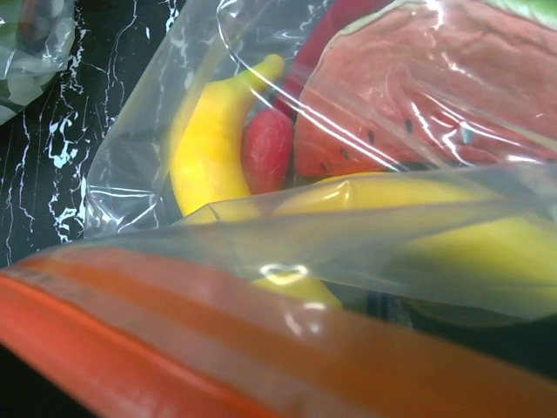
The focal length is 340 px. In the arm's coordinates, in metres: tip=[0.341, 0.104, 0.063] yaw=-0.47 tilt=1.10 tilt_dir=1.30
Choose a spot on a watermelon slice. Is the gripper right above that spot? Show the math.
Watermelon slice: pixel (419, 83)
Going straight down, the gripper lands at: (291, 255)
Error right in the image ≈ 0.072 m
Error up in the image ≈ 0.089 m
Image right, in the arm's axes = (cos(yaw), sin(yaw)) = (cos(-0.47), sin(-0.47)) = (0.892, -0.453)
Image up, in the arm's axes = (-sin(yaw), cos(yaw)) = (0.453, 0.892)
Move = error right * image right + error up * image up = 0.072 * (0.892, -0.453) + 0.089 * (0.453, 0.892) = (0.105, 0.047) m
Goal = tip + move = (0.341, 0.104) + (0.105, 0.047) = (0.446, 0.151) m
Length of the move = sqrt(0.105^2 + 0.047^2) = 0.115 m
Lined up (within 0.02 m)? 0.115 >= 0.02, so no
